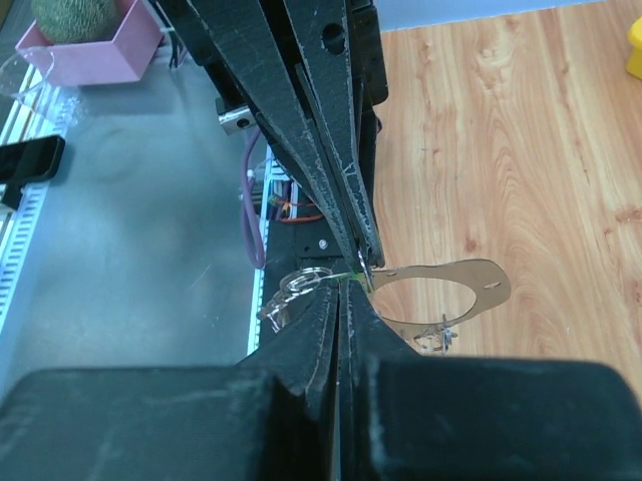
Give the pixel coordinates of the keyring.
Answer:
(296, 286)

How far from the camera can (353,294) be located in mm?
125

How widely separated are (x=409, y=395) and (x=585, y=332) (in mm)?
457

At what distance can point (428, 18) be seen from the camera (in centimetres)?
64.4

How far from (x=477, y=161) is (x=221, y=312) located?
0.350m

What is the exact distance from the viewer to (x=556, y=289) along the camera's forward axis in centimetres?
42.8

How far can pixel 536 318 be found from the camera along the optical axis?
42.2 centimetres

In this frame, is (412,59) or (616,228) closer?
(616,228)

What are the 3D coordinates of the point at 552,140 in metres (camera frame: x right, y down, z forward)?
(0.273, -0.118, 0.494)

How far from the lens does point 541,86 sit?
20.71 inches

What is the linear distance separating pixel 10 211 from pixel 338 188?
2.168 ft

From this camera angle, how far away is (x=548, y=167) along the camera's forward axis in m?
0.481

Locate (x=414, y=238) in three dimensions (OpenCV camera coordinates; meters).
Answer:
(0.107, -0.002, 0.485)

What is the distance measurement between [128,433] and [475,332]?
0.441 metres

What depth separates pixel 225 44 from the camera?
13.5 cm

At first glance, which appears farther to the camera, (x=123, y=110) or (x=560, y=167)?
(x=123, y=110)

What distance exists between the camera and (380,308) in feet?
1.522

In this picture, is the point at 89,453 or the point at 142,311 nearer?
the point at 89,453
